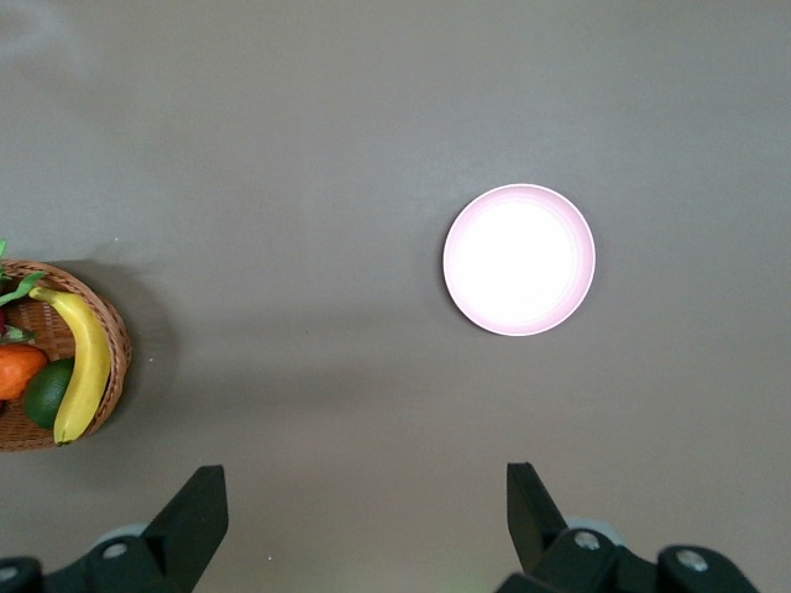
Estimate the pink plate's real width, not how big it looks in the image.
around 0.199 m
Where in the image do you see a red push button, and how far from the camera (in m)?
I can't see the red push button here.
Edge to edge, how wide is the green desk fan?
I'd need a view that shows the green desk fan, and this one doesn't.
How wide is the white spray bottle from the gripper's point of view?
This image doesn't seem to have a white spray bottle in it.
